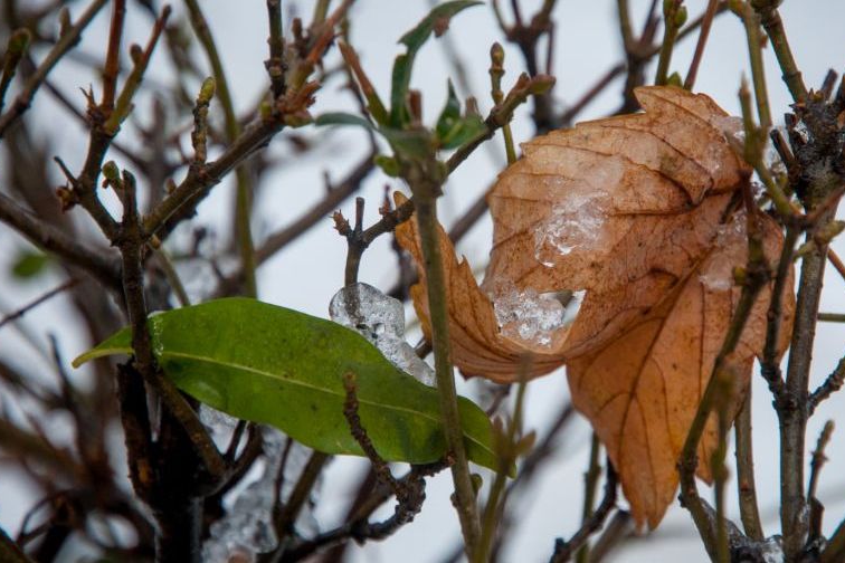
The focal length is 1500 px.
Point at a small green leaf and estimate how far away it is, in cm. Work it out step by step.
Position in the image: (301, 379)
Edge pixels: (113, 335), (492, 442)
Size in pixels = √((492 − 113)² + (442 − 335)²) = 394 px
Real size ≈ 5.5 cm
Distance = focal length × real size ÷ size in pixels = 1500 × 5.5 ÷ 394 = 20.9 cm
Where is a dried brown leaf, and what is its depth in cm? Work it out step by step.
Position in the image: (625, 272)
Edge pixels: (635, 516), (638, 91)
Size in pixels = √((638 − 635)² + (516 − 91)²) = 425 px
Real size ≈ 6.2 cm
Distance = focal length × real size ÷ size in pixels = 1500 × 6.2 ÷ 425 = 21.9 cm
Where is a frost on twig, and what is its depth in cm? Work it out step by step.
Position in the image: (380, 326)
Edge pixels: (342, 287), (434, 383)
Size in pixels = √((434 − 342)² + (383 − 287)²) = 133 px
Real size ≈ 2.0 cm
Distance = focal length × real size ÷ size in pixels = 1500 × 2.0 ÷ 133 = 22.6 cm
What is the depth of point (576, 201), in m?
0.22
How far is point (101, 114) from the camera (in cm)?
19.0
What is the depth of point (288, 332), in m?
0.21
